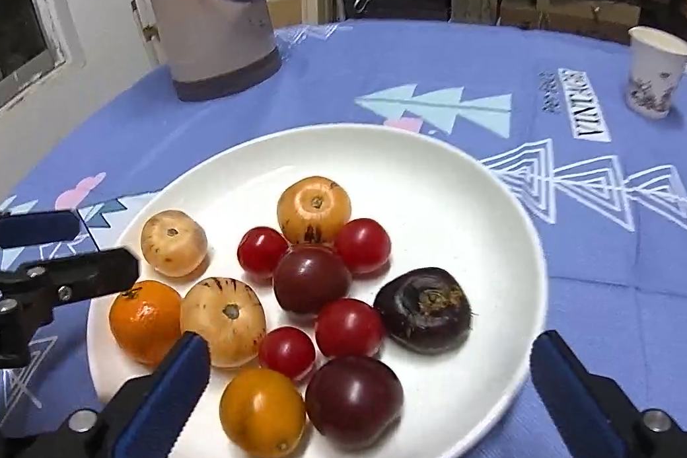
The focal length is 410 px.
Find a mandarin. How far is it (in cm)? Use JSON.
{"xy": [146, 322], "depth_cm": 17.7}
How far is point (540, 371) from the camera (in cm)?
10.2
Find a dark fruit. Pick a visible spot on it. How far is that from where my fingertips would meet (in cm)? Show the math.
Where the fingertips would meet: at (372, 336), depth ≈ 12.9 cm
Dark fruit: at (423, 310), depth ≈ 18.5 cm
Ahead = object depth - fingertip depth = 18.5 - 12.9 = 5.6 cm
Right of the fingertips ≈ 2.4 cm
Down from the fingertips ≈ 0.3 cm
Straight-line distance = sqrt(ahead^2 + right^2 + down^2) = sqrt(5.6^2 + 2.4^2 + 0.3^2) = 6.1 cm
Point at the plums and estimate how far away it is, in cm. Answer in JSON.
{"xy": [354, 402], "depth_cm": 14.3}
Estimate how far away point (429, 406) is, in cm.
17.0
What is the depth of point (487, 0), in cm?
116.5
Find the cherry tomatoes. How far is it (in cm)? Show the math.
Pixel: (349, 328)
Opposite edges: (314, 329), (383, 326)
Size in the image = sqrt((383 - 314)^2 + (329 - 326)^2) = 69 px
Real size ≈ 3.1 cm
Distance from the camera = focal length * real size / size in the image = 410 * 3.1 / 69 = 18.4 cm
